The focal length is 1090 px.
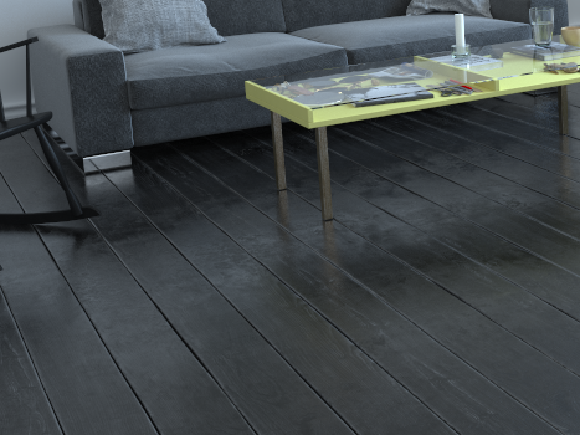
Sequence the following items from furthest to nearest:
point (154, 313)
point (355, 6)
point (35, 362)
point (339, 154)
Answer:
point (355, 6), point (339, 154), point (154, 313), point (35, 362)

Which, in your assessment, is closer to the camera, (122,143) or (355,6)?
(122,143)

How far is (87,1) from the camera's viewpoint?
5.06m

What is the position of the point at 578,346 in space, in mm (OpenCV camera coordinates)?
(676, 303, 2573)

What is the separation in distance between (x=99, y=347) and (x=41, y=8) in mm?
2921

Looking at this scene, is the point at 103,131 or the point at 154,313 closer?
the point at 154,313

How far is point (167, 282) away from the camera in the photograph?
324 centimetres

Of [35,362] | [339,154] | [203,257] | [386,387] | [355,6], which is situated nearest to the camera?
[386,387]

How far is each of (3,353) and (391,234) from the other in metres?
1.20

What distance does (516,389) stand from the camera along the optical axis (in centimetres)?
241

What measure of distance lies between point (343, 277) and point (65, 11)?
2836mm

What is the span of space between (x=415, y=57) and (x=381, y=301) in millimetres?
8566

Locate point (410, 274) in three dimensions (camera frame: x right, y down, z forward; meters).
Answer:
(0.34, 0.16, 3.11)

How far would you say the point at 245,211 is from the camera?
382 centimetres

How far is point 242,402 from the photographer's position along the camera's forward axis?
2498mm

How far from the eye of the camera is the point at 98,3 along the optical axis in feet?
16.6

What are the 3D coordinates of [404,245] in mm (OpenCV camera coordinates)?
(346, 84, 3335)

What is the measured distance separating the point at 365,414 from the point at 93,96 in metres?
2.39

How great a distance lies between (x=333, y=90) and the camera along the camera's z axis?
10996 mm

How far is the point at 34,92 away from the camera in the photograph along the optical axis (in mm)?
5290

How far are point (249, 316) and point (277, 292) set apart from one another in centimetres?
16

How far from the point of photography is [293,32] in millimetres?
5365

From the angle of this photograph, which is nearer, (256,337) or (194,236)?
(256,337)
